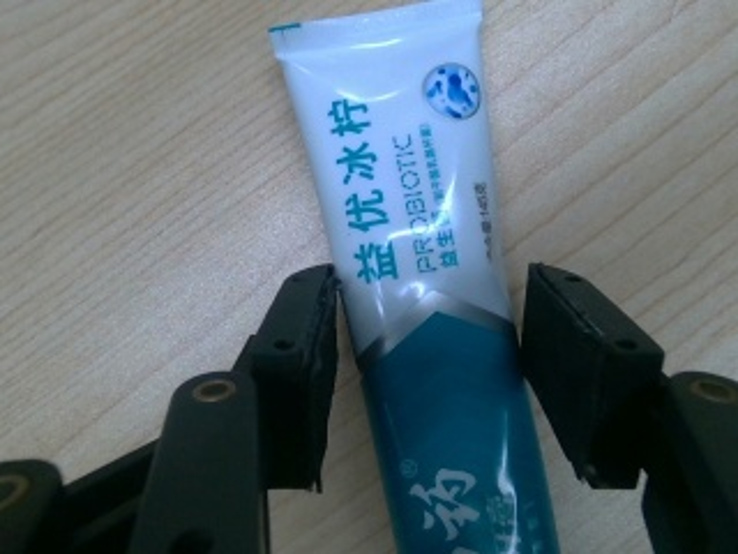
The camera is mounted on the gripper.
Input: Does point (x=148, y=45) lie beyond 0.3 metres of the camera?
Output: no
Input: I want to know how far point (x=72, y=386) is from point (x=95, y=414). Report lengths in m. Answer in a sentence.
Output: They're about 0.009 metres apart.
Input: How much depth separates point (x=471, y=363) from point (x=72, y=386) in m? Tell me briefly.
Output: Close to 0.040 metres.
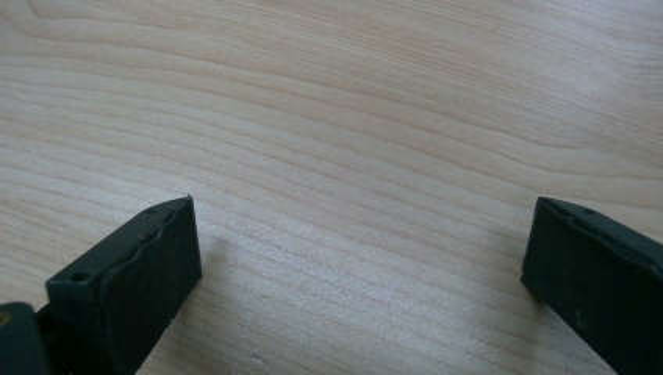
Input: Does point (x=566, y=85) lie beyond 0.06 metres of the camera?
Output: yes
Input: I want to know how far point (x=654, y=196) is from point (x=154, y=294). Report lengths in m. Answer in a sentence.
Output: They're about 0.142 metres apart.
Input: How much depth separates point (x=654, y=196) from point (x=27, y=61) in m? Tell me briefly.
Output: Close to 0.030 metres.
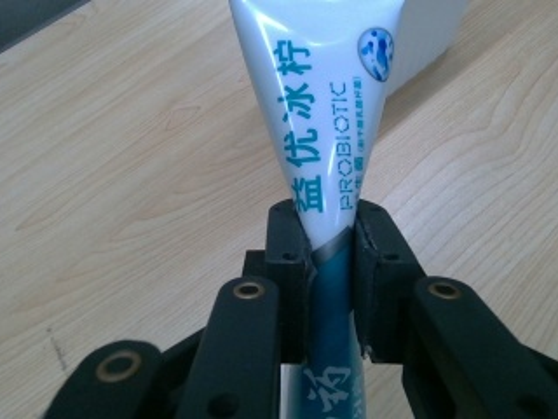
Input: Does point (x=128, y=229) lie beyond 0.58 metres of the camera?
Output: no
Input: I want to know how far point (x=367, y=292) is from point (x=478, y=30). Report lengths in m. Answer in a sentence.
Output: They're about 0.299 metres apart.
Input: How much depth separates point (x=480, y=350) from point (x=367, y=292) in m? Tell me briefly.
Output: Close to 0.027 metres.
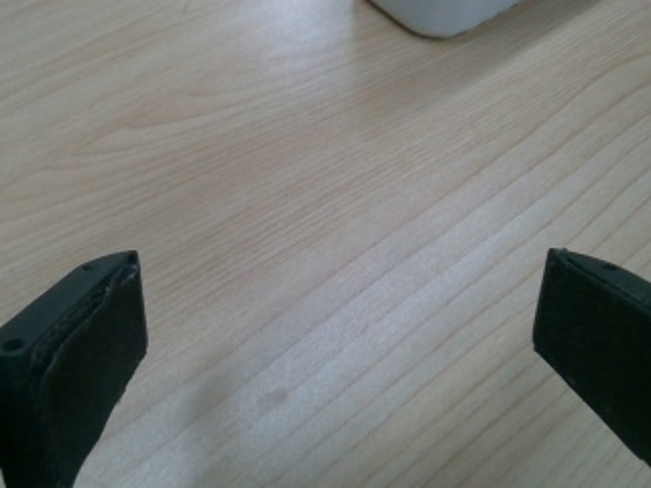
Input: Does point (x=112, y=70) lie beyond 0.26 metres of the camera?
Output: no
Input: I want to know how far point (x=143, y=55) is from point (x=112, y=70). Report lengths in m. Answer in a sentence.
Output: They're about 0.015 metres apart.
